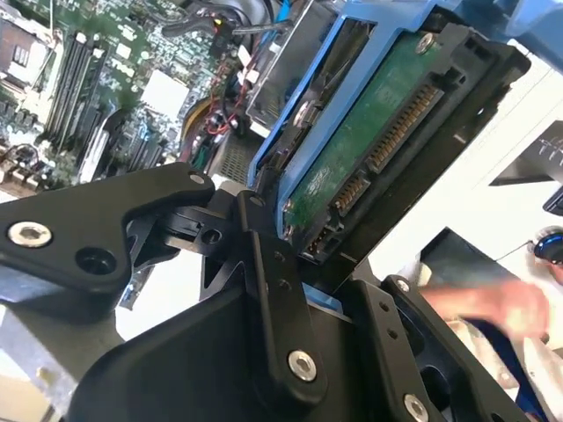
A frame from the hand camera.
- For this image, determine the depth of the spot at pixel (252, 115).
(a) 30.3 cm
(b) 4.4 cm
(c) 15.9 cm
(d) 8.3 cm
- (a) 30.3 cm
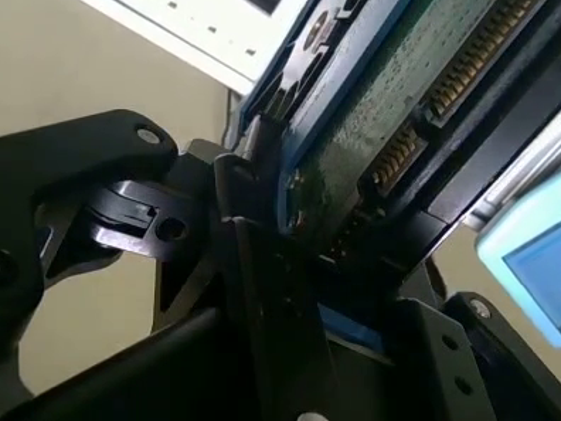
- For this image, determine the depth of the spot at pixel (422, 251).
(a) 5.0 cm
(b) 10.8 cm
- (b) 10.8 cm
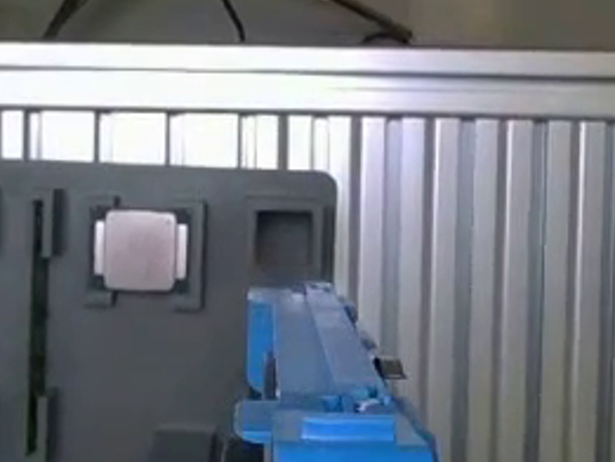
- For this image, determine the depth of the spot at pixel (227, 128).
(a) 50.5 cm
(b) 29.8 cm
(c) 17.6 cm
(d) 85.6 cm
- (a) 50.5 cm
